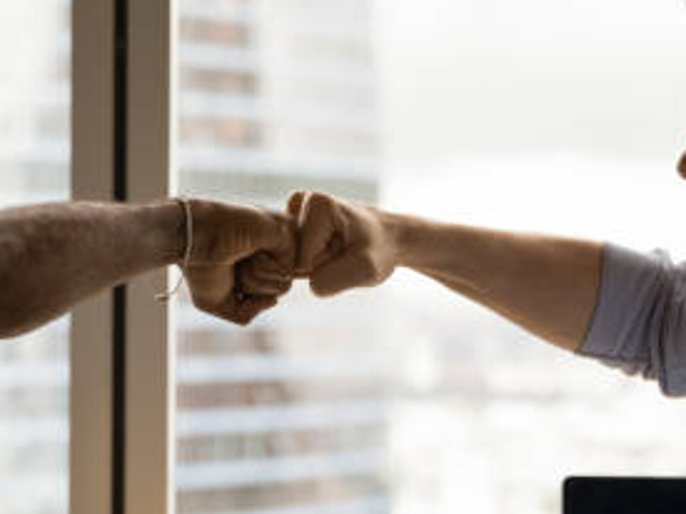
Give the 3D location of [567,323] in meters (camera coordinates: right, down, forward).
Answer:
(0.32, 0.09, 2.13)

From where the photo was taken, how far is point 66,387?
8.35ft

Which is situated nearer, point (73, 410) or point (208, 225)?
point (208, 225)

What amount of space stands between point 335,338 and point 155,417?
35 cm

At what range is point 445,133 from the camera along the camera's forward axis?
2.59 meters

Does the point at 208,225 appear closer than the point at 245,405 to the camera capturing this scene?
Yes

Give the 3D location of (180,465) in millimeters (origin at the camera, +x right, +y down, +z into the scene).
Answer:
(-283, 364, 2580)

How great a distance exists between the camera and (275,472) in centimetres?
261

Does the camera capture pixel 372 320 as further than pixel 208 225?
Yes

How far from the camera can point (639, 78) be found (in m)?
2.59

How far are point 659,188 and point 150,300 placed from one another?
891 millimetres

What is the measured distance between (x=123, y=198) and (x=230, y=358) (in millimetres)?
341

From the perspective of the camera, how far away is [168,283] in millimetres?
2479

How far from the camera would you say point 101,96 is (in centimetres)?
246

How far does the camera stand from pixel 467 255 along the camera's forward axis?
2151mm

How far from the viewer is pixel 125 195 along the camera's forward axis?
248 cm

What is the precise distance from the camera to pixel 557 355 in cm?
263

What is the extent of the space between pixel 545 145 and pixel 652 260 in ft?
1.66

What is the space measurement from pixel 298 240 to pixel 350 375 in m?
0.55

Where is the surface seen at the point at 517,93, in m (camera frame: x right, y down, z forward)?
(0.30, -0.28, 2.60)

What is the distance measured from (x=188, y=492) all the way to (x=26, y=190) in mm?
598
